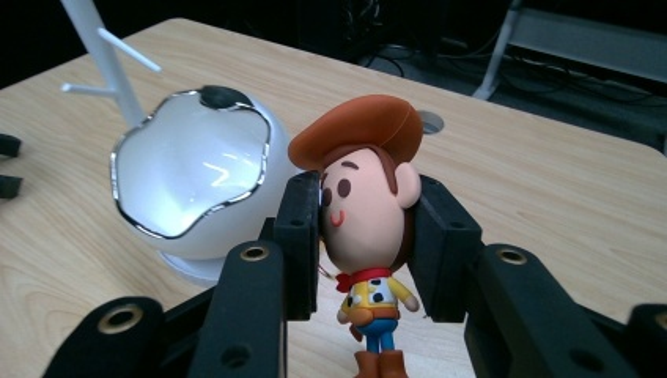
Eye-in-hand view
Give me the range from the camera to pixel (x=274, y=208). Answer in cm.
23.7 cm
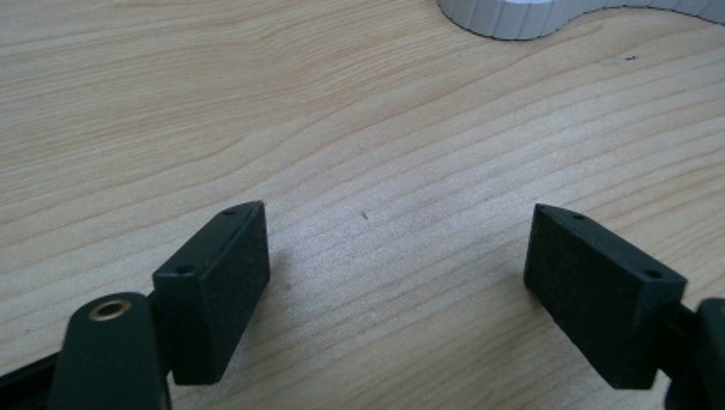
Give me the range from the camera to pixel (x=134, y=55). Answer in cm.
14.8 cm
